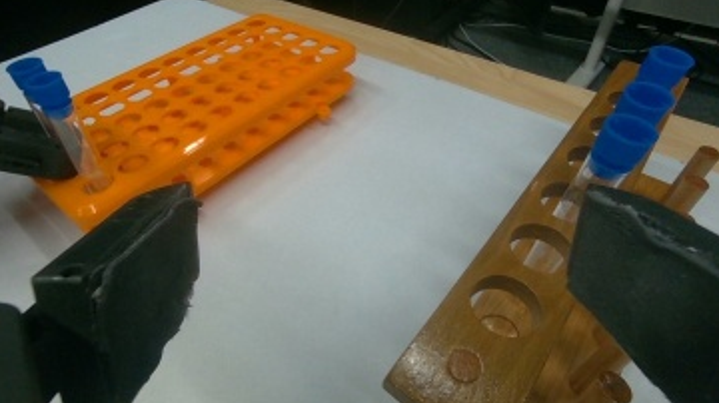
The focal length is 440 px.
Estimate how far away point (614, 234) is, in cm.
7.7
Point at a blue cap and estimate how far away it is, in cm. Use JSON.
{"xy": [630, 136], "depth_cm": 14.5}
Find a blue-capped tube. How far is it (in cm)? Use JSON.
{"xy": [46, 90], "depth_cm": 20.0}
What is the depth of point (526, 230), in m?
0.167
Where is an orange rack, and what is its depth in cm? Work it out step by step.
Position in the image: (182, 116)
Edges: (43, 187), (352, 46)
Size in pixels = sqrt((352 - 43)**2 + (187 - 46)**2) = 340 px
Physical size ~ 24.0 cm
Depth = focal length * physical size / size in pixels = 440 * 24.0 / 340 = 31.1 cm
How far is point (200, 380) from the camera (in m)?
0.212
